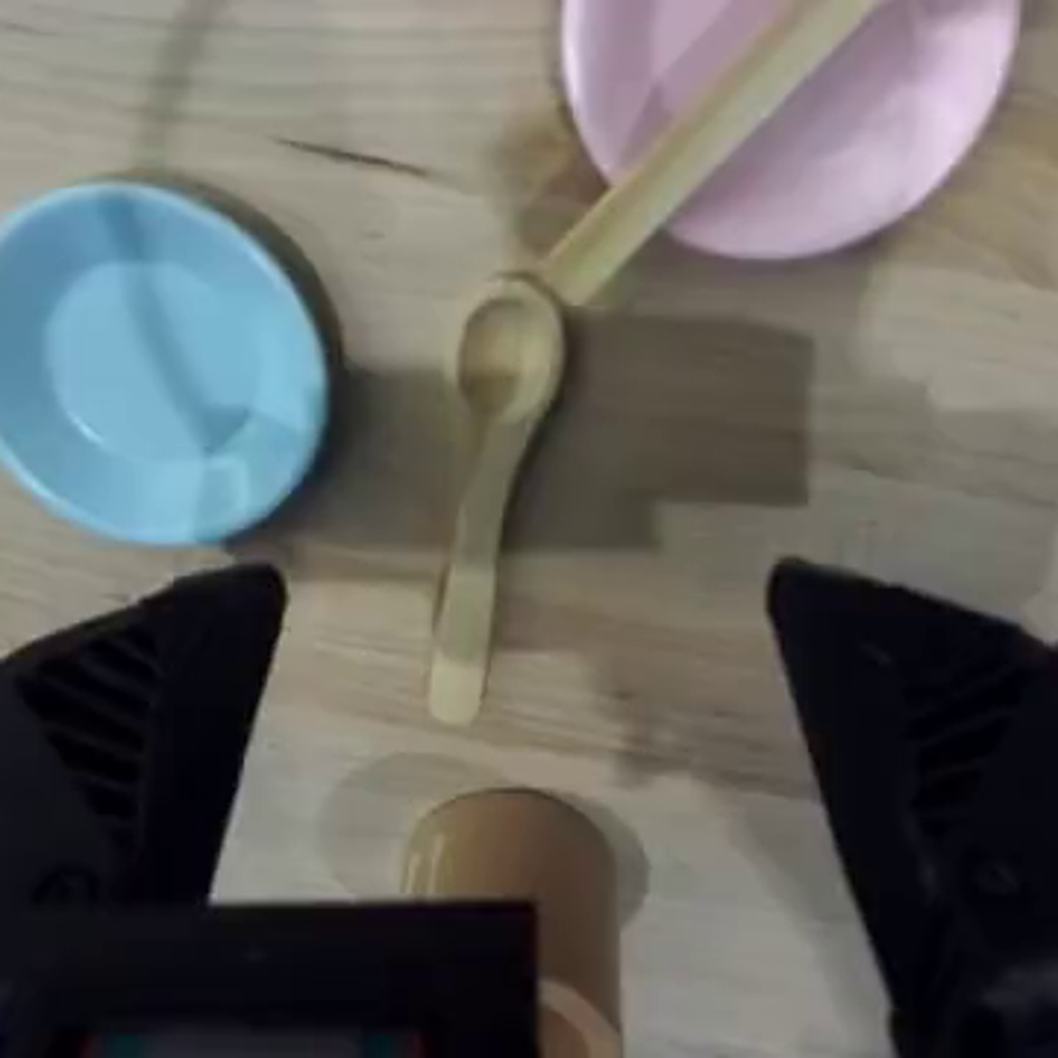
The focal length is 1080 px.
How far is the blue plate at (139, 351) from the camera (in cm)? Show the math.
Actual size: about 7.8 cm
Edges: (2, 224), (280, 502)
Size in pixels = sqrt((280 - 2)^2 + (502 - 224)^2) = 393 px
Distance = focal length * actual size / size in pixels = 1080 * 7.8 / 393 = 21.4 cm
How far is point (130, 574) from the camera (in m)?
0.258
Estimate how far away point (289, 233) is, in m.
0.220
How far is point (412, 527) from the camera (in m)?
0.248
